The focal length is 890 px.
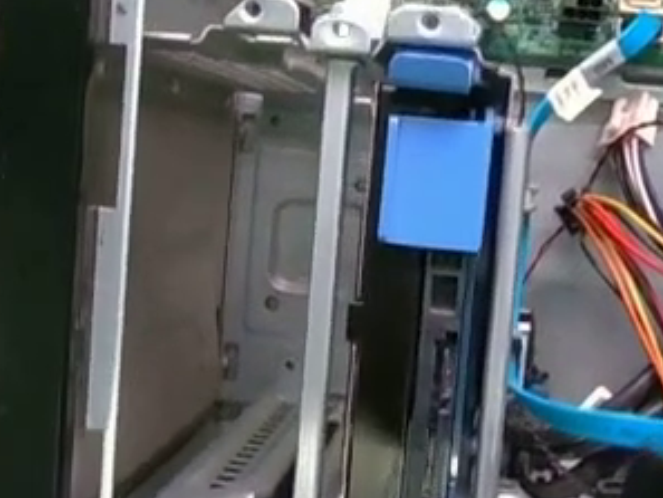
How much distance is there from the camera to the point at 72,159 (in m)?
0.18

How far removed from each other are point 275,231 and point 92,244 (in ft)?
0.55

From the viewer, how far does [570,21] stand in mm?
297

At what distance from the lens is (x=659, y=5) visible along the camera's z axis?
0.955ft

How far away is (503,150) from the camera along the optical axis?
0.611 ft

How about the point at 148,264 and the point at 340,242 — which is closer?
the point at 340,242

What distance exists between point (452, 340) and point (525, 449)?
10.5cm

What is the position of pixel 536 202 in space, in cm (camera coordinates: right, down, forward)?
(7.7, -1.7, 32.2)

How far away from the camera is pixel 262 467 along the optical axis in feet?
0.85

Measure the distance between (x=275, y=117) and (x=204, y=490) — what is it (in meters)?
0.15

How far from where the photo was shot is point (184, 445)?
294mm

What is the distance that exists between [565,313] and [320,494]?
0.542ft

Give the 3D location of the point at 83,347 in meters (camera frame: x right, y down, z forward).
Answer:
(-0.048, 0.019, 0.183)

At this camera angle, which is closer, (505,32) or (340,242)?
(340,242)

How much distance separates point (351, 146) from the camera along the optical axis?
0.623 ft

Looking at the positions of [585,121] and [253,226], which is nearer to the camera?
[585,121]

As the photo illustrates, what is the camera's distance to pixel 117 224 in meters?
0.18
